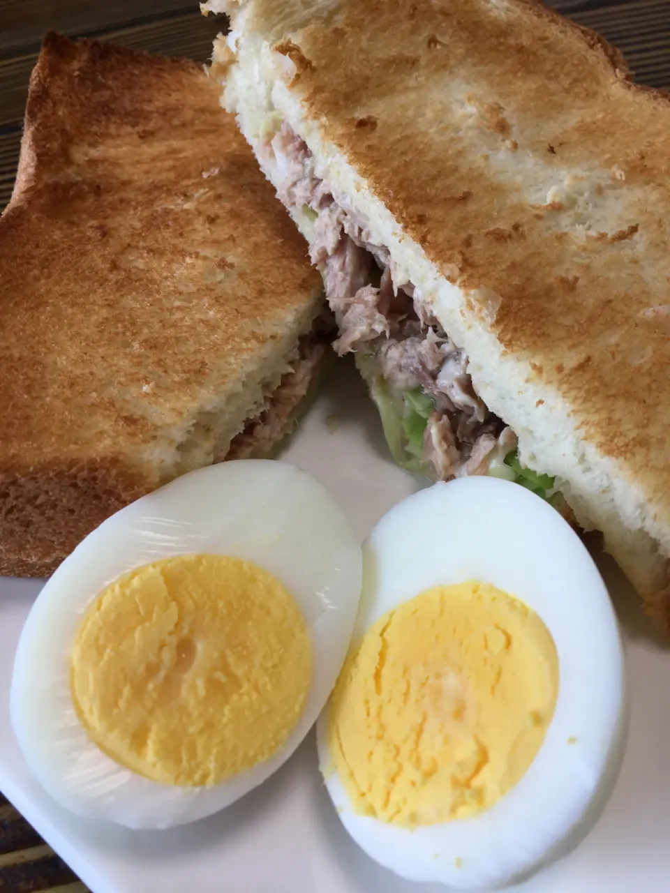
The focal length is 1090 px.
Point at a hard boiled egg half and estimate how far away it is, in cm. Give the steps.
Location: (188, 646)
Endpoints: (56, 798), (322, 488)
Span in the image = sqrt((322 - 56)^2 + (798 - 488)^2) = 408 px
Physical span: about 5.4 cm
Depth = focal length * physical span / span in the image = 1090 * 5.4 / 408 = 14.4 cm
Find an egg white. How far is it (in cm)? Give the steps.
Location: (585, 677)
Endpoints: (492, 481), (510, 880)
Span in the image = sqrt((510 - 492)^2 + (880 - 481)^2) = 399 px
Physical span: about 5.1 cm
Depth = focal length * physical span / span in the image = 1090 * 5.1 / 399 = 13.9 cm
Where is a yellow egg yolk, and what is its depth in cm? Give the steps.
Location: (442, 705)
Endpoints: (360, 813), (523, 603)
Span in the image = sqrt((523 - 360)^2 + (813 - 603)^2) = 266 px
Physical span: about 3.4 cm
Depth = focal length * physical span / span in the image = 1090 * 3.4 / 266 = 13.9 cm
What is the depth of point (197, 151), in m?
0.203
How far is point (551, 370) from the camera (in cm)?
15.6
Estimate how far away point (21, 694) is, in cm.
14.1
